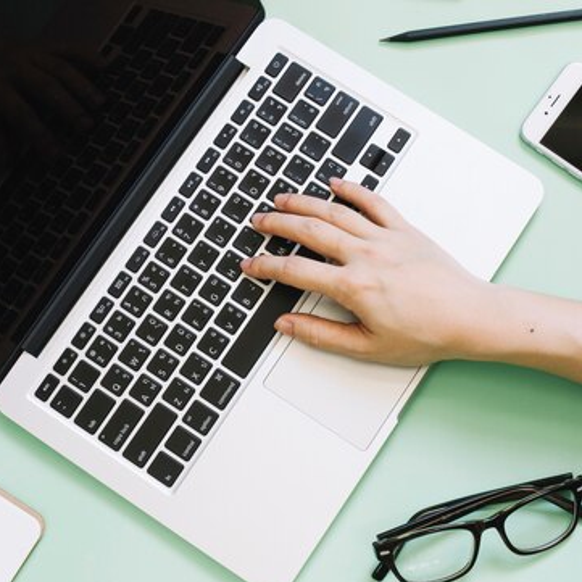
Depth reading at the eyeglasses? The eyeglasses sits about 71.9 centimetres away.
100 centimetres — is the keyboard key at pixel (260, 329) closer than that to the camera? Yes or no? Yes.
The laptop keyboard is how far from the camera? About 72.8 centimetres.
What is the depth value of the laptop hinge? 73.7 centimetres, roughly.
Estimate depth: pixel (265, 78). Depth: 75.4 centimetres.
